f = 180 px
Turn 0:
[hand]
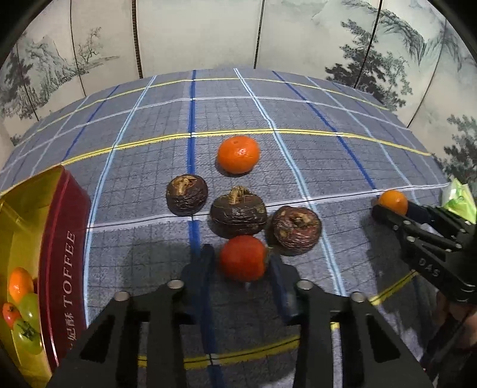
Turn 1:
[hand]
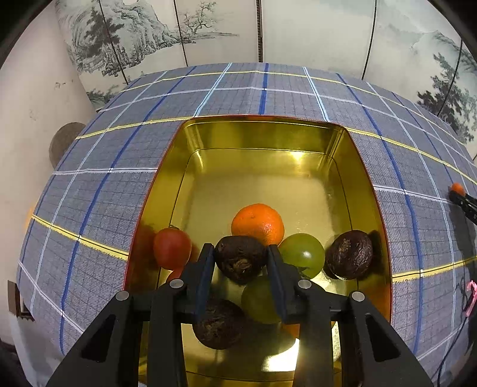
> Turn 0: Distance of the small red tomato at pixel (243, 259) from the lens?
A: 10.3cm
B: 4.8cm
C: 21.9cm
A: 10.3cm
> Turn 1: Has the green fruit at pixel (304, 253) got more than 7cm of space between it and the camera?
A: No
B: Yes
B: Yes
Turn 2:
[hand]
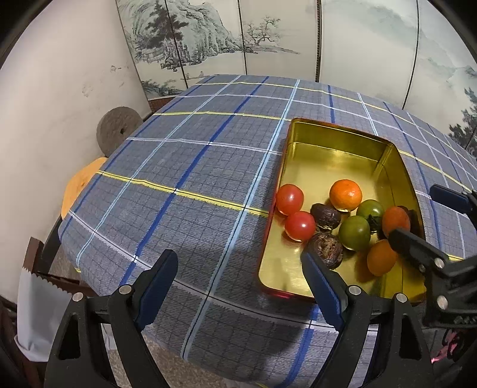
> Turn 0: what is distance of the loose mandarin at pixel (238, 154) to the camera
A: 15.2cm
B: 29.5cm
A: 15.2cm
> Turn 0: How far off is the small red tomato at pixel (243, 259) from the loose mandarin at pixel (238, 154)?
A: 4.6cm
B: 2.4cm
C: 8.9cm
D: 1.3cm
C: 8.9cm
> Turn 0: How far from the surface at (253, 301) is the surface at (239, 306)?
1.0cm
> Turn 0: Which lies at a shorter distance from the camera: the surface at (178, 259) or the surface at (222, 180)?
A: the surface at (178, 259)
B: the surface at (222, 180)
A: the surface at (178, 259)
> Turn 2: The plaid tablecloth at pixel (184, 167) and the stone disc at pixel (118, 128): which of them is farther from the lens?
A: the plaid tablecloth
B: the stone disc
B: the stone disc
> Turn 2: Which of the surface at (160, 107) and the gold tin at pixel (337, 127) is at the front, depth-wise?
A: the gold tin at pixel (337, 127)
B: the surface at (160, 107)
A: the gold tin at pixel (337, 127)
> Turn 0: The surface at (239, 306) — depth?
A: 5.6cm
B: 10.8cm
B: 10.8cm
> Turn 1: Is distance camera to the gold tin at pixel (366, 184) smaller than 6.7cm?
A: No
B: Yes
A: No
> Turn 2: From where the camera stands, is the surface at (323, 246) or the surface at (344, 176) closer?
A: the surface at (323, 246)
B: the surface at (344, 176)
A: the surface at (323, 246)
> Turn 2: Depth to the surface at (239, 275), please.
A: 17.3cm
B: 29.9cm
A: 17.3cm
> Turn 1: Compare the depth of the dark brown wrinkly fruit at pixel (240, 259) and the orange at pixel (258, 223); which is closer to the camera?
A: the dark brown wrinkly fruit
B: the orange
A: the dark brown wrinkly fruit
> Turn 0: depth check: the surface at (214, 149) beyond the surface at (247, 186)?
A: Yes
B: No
A: Yes
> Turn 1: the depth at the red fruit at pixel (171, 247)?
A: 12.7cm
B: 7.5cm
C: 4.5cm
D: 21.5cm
A: 12.7cm
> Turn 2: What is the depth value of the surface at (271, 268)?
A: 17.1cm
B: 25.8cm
A: 17.1cm
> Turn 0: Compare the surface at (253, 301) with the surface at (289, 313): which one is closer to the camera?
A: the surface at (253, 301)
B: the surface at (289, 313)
B: the surface at (289, 313)
